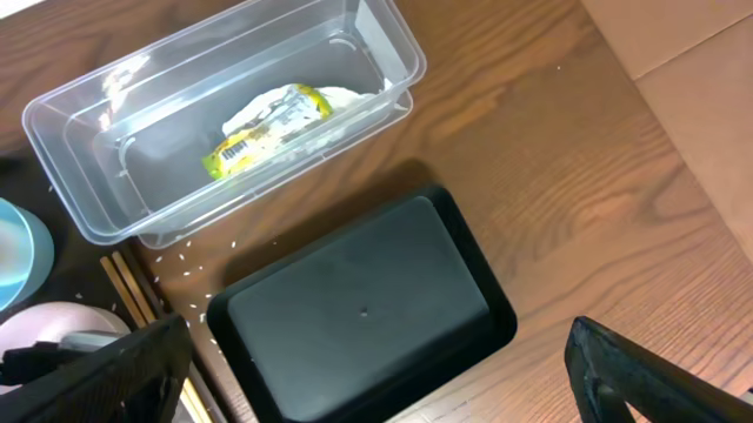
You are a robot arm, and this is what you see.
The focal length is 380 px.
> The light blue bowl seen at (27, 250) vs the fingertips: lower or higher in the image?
higher
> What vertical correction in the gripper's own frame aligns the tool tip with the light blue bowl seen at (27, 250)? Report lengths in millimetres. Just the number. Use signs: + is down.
108
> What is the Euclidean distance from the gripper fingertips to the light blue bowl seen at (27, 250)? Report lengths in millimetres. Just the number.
406
